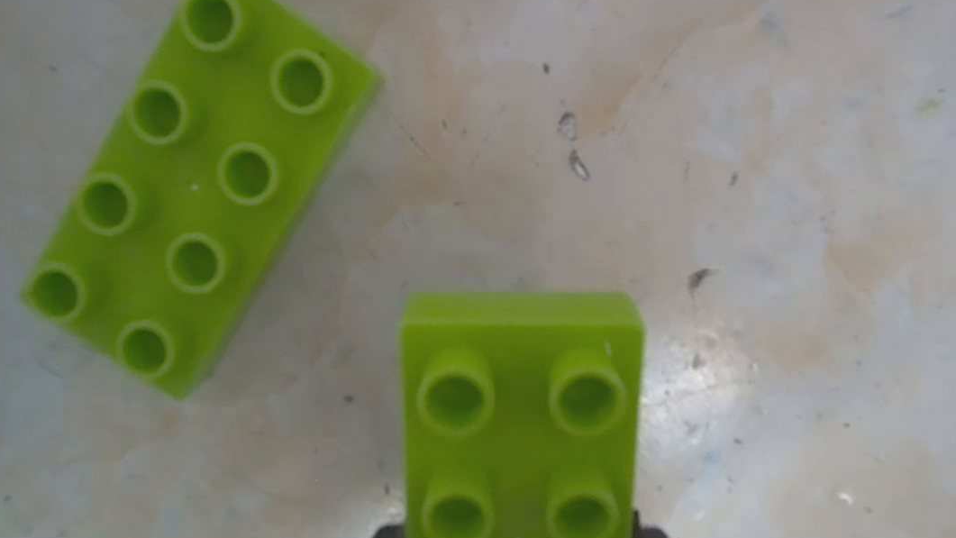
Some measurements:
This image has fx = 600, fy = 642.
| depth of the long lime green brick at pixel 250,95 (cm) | 9 |
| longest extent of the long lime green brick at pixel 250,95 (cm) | 6 |
